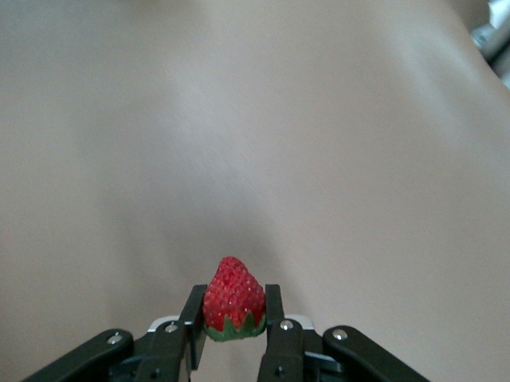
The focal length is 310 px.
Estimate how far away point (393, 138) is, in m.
0.257
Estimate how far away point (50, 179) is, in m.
0.257
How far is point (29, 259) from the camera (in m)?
0.231
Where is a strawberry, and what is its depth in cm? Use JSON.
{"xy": [234, 298], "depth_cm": 13.2}
